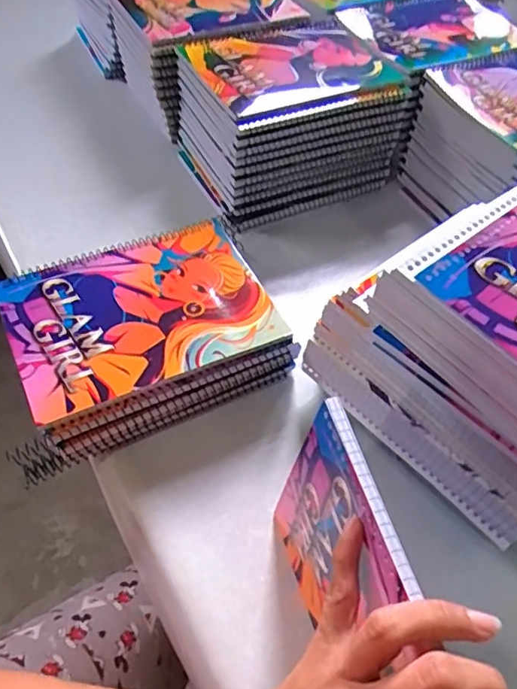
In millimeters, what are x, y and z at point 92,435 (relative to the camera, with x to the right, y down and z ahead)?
(-117, 64, 397)

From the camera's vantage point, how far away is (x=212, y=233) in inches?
19.76

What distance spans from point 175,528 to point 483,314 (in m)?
0.25

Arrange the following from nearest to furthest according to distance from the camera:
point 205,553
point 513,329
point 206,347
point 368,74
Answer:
point 513,329, point 205,553, point 206,347, point 368,74

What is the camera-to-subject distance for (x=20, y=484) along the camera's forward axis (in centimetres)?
121.1

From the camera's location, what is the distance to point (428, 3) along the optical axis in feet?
2.23

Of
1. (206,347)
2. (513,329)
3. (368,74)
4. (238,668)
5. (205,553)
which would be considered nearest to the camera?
(513,329)

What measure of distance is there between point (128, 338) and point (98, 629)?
0.908 ft

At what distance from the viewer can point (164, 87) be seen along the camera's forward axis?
2.018ft

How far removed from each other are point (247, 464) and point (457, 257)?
21.4cm

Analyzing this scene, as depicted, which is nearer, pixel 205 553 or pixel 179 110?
pixel 205 553

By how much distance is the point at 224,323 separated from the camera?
44.5 cm

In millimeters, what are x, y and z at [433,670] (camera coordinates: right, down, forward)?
(65, 121, 208)

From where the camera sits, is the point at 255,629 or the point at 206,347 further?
the point at 206,347

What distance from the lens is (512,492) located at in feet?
1.15

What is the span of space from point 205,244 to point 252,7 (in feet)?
1.10

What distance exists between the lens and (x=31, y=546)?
1.13m

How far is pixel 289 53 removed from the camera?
0.58 m

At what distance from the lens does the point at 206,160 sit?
23.86 inches

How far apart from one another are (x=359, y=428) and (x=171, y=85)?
0.43 m

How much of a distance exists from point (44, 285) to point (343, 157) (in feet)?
1.09

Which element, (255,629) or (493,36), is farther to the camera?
(493,36)

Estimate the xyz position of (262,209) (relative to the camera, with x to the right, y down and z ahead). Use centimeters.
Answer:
(0.4, -14.3, 59.1)
